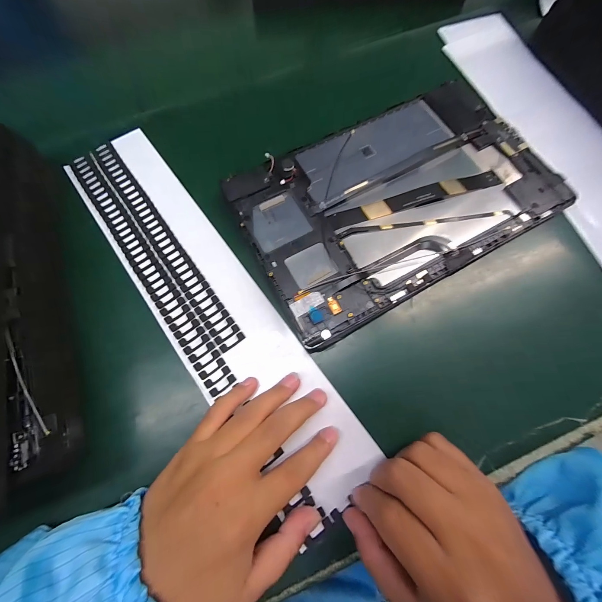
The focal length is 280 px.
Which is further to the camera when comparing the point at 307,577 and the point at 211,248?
the point at 211,248

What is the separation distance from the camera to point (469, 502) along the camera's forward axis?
0.134 meters

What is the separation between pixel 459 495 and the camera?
136mm

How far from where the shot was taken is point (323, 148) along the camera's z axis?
0.234 metres

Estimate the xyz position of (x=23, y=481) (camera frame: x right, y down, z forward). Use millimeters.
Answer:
(-142, 93, 143)

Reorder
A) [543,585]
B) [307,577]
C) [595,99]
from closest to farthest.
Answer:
[543,585] → [307,577] → [595,99]

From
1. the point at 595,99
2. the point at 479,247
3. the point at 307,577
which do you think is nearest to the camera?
the point at 307,577

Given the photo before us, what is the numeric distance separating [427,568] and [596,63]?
0.403 meters

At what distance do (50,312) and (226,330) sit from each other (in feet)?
0.372

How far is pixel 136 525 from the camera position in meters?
0.140

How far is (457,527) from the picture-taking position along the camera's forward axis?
12.3 cm

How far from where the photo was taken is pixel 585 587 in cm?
12.5

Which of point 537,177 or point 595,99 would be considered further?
point 595,99

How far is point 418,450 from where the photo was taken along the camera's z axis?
15.4 centimetres

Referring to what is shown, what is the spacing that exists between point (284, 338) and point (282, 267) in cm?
5.2

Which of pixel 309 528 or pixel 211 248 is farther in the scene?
pixel 211 248

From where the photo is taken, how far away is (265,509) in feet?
0.461

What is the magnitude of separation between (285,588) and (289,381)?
11.5 cm

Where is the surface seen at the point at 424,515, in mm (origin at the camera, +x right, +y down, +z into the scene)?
(57, 99, 130)

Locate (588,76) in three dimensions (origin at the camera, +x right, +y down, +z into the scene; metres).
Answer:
(0.260, -0.203, 0.253)

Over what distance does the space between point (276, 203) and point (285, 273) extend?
5.9 cm

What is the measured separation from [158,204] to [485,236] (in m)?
0.259

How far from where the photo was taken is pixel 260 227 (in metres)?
0.213
